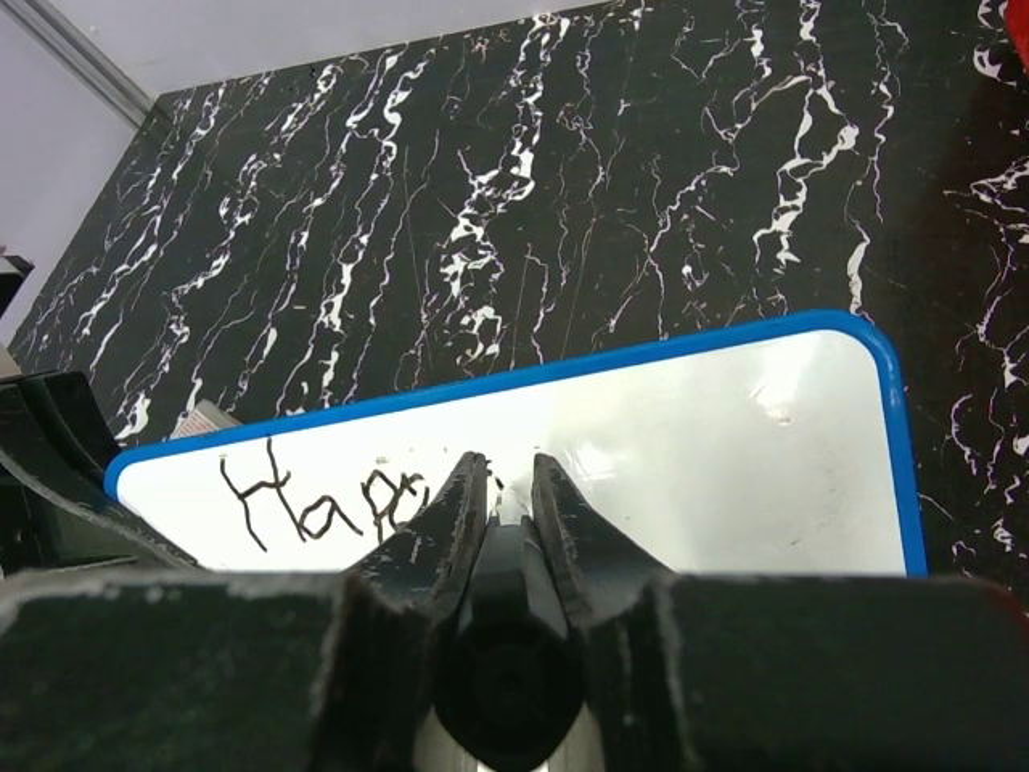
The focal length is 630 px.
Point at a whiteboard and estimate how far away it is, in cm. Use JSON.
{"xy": [742, 449], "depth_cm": 19.4}
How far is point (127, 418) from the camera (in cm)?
51.0
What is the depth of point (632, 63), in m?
0.488
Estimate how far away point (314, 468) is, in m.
0.236
